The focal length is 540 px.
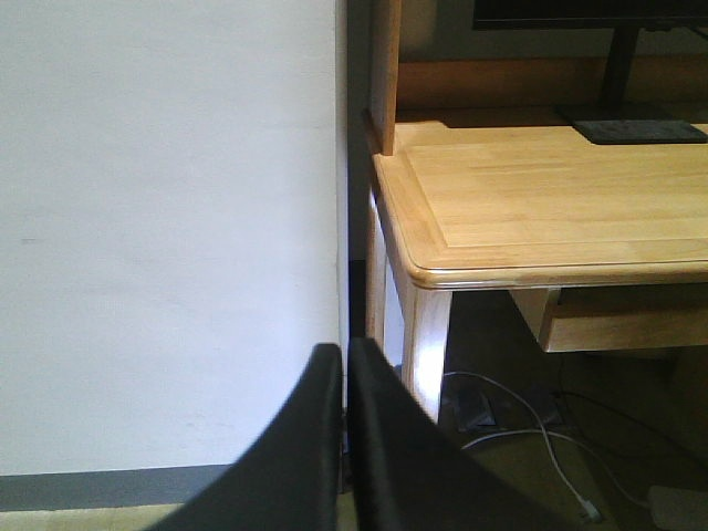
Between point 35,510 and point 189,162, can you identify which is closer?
point 189,162

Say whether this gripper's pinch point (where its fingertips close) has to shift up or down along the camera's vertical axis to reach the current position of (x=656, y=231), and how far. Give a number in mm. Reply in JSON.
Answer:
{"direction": "up", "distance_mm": 43}

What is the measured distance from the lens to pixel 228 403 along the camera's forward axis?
0.97m

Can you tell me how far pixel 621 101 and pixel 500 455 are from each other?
770 mm

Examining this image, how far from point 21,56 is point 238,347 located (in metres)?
0.51

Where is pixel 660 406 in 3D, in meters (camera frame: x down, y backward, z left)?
(0.385, -1.315, -0.753)

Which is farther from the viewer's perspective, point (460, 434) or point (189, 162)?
point (460, 434)

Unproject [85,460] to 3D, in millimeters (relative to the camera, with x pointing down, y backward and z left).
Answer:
(400, -1022, 473)

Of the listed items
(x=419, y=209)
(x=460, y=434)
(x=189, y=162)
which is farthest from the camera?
(x=460, y=434)

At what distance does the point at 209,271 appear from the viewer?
32.87 inches

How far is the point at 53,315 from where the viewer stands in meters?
0.86

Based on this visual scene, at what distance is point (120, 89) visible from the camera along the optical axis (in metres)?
0.69

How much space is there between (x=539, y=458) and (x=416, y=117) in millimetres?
799

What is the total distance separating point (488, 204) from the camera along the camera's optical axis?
24.77 inches

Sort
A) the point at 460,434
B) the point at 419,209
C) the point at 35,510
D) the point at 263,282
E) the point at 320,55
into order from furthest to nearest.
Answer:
1. the point at 460,434
2. the point at 35,510
3. the point at 263,282
4. the point at 320,55
5. the point at 419,209

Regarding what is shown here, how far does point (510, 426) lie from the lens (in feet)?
4.20

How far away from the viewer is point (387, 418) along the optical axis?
85mm

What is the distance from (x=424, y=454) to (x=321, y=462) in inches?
0.55

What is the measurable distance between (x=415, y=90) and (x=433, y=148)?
0.20 meters

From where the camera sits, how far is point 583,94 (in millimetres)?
954

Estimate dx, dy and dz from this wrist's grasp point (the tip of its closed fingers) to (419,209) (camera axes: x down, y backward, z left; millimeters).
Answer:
(-69, -499, -87)

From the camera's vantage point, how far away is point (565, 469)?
1179mm

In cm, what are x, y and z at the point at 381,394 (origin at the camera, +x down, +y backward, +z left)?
(2.5, -9.3, -0.6)

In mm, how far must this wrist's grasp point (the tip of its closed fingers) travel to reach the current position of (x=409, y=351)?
479

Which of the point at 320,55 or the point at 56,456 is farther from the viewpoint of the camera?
the point at 56,456

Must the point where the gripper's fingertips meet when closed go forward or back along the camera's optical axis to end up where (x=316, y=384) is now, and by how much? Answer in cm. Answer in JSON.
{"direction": "back", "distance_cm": 2.4}

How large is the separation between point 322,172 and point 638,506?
3.081 ft
